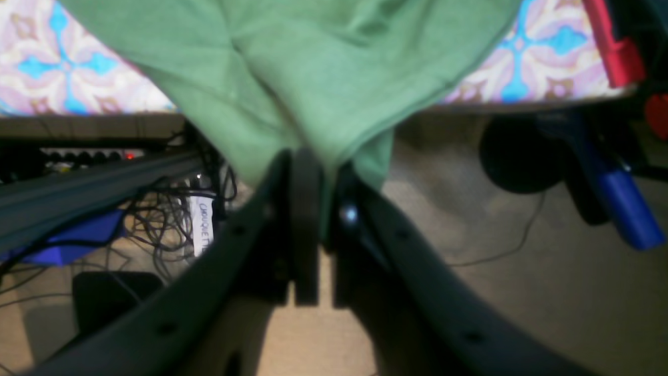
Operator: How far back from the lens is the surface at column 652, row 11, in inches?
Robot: 6 in
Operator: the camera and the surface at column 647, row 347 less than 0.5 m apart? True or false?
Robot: false
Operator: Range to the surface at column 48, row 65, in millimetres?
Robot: 209 mm
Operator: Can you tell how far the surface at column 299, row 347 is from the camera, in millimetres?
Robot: 1154 mm
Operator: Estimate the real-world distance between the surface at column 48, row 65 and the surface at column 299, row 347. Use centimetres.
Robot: 111 cm
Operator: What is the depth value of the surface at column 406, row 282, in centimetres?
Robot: 7 cm
